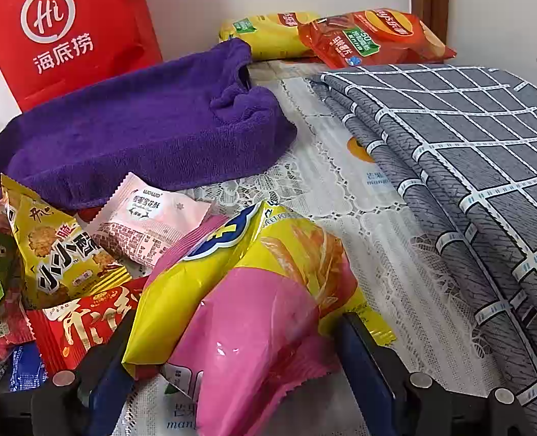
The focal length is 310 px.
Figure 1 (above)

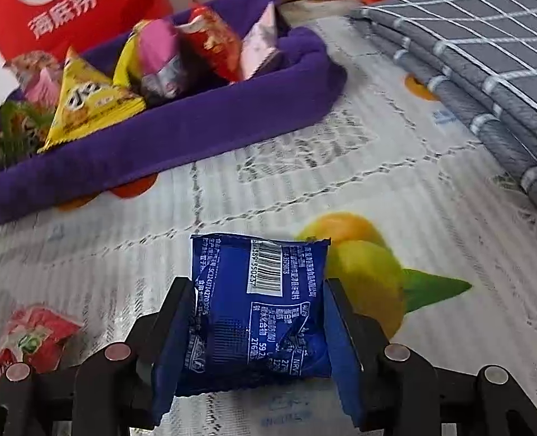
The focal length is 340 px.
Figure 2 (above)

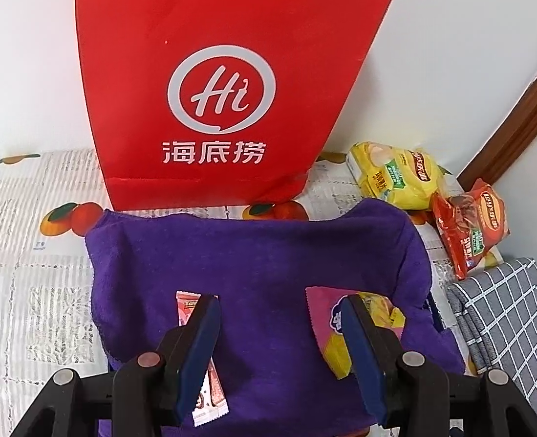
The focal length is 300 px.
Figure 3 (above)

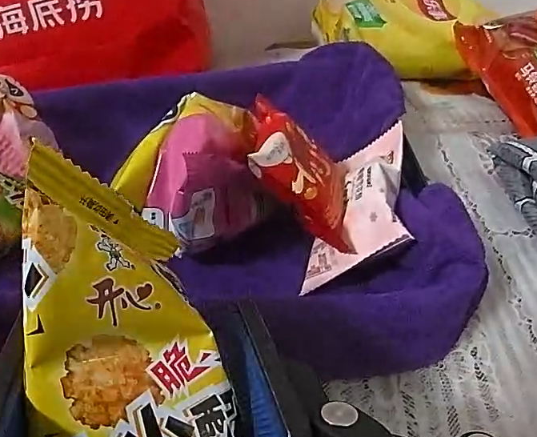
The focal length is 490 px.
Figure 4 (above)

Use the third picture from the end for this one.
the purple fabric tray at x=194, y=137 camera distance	18.4 cm.
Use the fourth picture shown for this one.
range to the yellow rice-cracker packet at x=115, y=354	8.4 cm.
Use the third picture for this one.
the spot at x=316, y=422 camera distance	20.4 cm.
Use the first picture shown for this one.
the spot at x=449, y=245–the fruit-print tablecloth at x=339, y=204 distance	6.8 cm.
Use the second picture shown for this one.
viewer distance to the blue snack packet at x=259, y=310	10.7 cm.
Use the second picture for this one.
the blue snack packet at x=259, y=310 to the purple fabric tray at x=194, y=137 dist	11.4 cm.
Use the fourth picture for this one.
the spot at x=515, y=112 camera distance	28.4 cm.
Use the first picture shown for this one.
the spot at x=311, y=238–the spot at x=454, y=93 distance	23.5 cm.
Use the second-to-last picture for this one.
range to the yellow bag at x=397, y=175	38.0 cm.
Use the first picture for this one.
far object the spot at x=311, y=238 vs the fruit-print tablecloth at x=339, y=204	The fruit-print tablecloth at x=339, y=204.
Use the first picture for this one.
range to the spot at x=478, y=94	23.5 cm.
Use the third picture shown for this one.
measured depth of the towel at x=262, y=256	30.7 cm.
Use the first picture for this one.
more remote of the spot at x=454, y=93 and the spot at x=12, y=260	The spot at x=454, y=93.
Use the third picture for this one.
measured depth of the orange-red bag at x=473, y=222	36.0 cm.
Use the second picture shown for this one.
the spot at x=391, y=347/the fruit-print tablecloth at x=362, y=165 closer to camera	The spot at x=391, y=347.
